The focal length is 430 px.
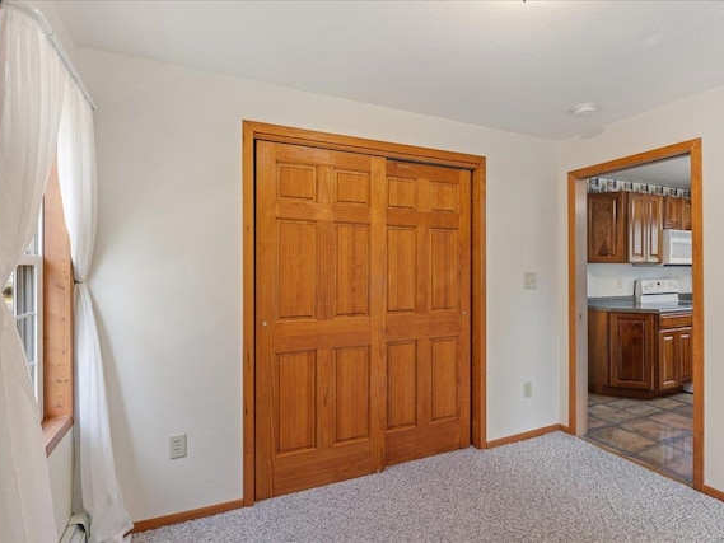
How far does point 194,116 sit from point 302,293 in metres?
1.10

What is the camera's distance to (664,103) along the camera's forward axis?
256cm

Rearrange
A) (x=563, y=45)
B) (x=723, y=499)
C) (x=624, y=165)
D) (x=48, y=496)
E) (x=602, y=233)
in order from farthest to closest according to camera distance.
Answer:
(x=602, y=233), (x=624, y=165), (x=723, y=499), (x=563, y=45), (x=48, y=496)

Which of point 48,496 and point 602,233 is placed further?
point 602,233

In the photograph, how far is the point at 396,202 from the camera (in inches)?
111

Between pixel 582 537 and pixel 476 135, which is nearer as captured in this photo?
pixel 582 537

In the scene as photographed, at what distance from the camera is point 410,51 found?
78.8 inches

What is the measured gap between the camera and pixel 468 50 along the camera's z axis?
77.7 inches

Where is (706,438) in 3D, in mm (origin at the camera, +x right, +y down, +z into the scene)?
(1982, 957, 2375)

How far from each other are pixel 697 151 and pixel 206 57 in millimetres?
2760

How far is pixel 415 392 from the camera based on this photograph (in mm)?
2883

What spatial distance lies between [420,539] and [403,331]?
120cm

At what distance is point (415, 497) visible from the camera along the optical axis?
2.39 metres

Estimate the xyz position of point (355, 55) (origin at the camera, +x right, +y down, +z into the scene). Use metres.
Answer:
(-0.03, -1.04, 2.05)

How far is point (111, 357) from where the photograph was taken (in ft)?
6.86

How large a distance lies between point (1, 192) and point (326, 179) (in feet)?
5.27

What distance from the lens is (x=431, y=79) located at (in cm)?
229

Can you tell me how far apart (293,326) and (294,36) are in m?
1.49

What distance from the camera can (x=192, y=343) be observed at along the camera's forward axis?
7.34 ft

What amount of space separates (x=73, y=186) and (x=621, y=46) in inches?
97.3

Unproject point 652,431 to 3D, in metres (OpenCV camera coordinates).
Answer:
(2.32, 1.28, 3.33)

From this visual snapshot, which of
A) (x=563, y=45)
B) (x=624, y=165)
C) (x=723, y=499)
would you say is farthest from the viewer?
(x=624, y=165)

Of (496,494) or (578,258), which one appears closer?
(496,494)
